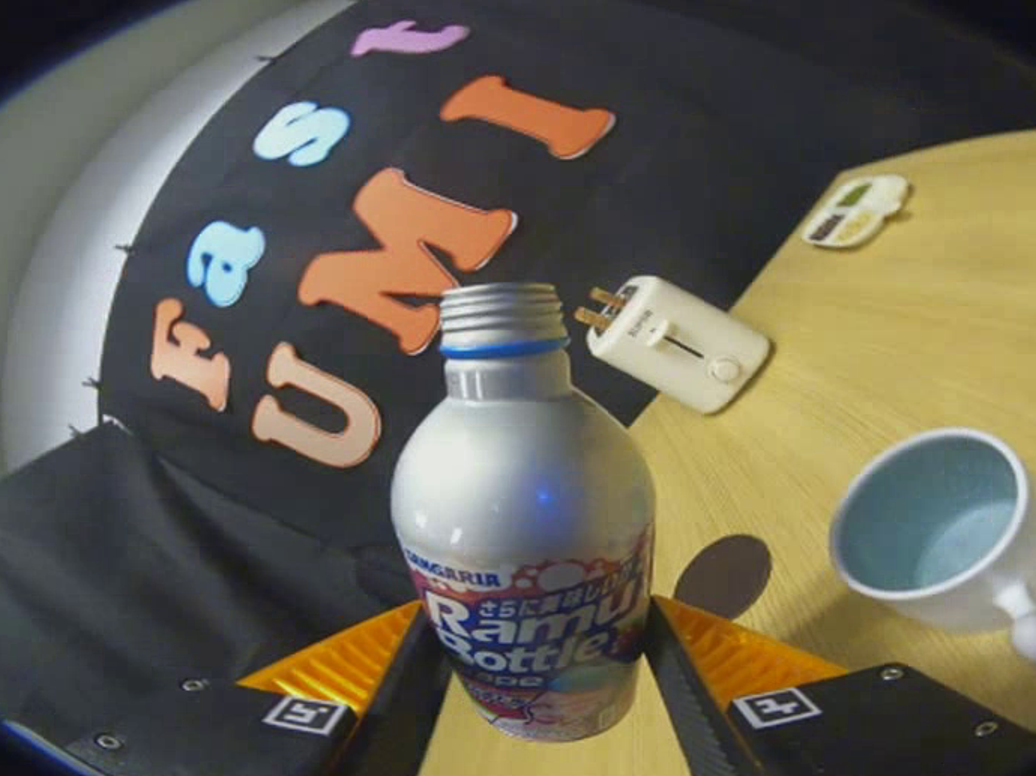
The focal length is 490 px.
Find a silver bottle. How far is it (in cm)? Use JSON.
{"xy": [526, 520], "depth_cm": 9.9}
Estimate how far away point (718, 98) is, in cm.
57.2
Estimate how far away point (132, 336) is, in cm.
108.9
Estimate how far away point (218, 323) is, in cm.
101.6
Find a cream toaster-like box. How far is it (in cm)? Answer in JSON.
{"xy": [677, 342], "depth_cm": 49.6}
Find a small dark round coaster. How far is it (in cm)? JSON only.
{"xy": [724, 575], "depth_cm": 35.3}
